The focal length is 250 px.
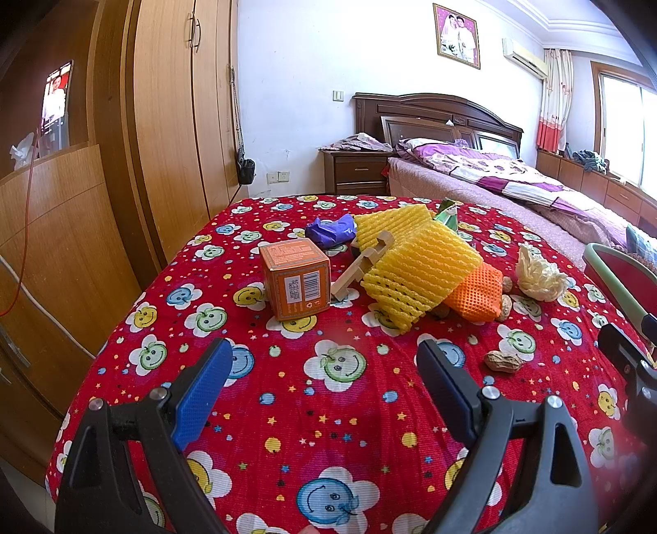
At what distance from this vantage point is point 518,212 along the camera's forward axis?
76.8 cm

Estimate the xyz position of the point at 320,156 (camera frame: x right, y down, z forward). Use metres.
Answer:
(-0.044, -0.922, 1.871)

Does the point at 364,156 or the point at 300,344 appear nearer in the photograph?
the point at 300,344

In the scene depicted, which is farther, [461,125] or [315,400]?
[461,125]

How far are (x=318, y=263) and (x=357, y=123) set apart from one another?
6.597ft

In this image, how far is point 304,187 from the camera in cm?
197.7

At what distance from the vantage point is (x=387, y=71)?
1.559 metres

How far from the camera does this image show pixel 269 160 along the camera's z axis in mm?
1810

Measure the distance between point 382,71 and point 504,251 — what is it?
6.823 feet

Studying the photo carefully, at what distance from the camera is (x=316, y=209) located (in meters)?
0.406

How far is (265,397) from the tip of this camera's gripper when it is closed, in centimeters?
5.3

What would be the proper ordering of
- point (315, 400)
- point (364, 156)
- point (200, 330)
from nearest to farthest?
1. point (315, 400)
2. point (200, 330)
3. point (364, 156)

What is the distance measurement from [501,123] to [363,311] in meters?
3.000

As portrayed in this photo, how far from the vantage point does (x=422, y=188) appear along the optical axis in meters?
1.309

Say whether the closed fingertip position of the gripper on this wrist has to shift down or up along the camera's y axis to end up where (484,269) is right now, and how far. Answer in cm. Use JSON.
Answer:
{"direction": "up", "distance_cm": 3.6}

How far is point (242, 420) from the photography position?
0.120m

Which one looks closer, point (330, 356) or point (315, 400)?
point (315, 400)

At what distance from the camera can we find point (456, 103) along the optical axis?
1.736 meters

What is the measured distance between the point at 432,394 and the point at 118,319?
1.639 feet

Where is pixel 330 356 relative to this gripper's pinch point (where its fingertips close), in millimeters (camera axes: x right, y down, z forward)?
(3, 20, 27)

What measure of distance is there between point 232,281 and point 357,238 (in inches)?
5.09

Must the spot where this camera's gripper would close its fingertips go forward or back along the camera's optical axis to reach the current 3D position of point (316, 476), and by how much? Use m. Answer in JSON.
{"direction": "back", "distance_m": 0.037}

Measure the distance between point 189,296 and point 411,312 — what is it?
0.195 m

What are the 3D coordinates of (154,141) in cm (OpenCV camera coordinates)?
(-36.4, -27.7, 39.1)

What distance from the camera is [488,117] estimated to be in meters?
1.836

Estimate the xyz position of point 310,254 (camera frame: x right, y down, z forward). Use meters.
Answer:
(-0.011, -0.012, 0.184)

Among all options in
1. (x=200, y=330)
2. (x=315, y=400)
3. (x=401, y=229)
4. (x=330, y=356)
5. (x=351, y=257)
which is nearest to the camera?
(x=315, y=400)
